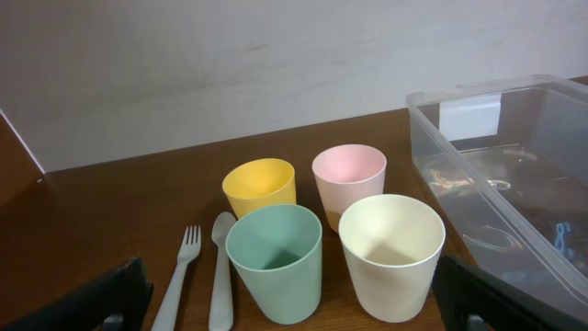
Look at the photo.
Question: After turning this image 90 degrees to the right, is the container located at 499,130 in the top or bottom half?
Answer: bottom

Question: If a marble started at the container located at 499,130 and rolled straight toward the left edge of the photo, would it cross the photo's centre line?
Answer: yes

